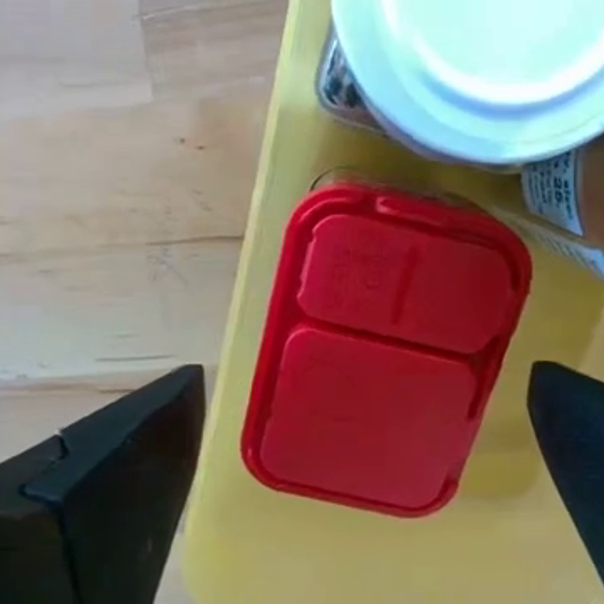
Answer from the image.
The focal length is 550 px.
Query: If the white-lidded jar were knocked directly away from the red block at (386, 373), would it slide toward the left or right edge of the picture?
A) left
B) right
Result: B
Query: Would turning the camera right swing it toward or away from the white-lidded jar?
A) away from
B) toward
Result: B
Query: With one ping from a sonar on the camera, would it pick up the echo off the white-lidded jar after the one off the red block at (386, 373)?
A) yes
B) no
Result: B
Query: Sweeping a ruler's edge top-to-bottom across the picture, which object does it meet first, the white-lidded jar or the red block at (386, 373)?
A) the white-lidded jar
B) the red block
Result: A
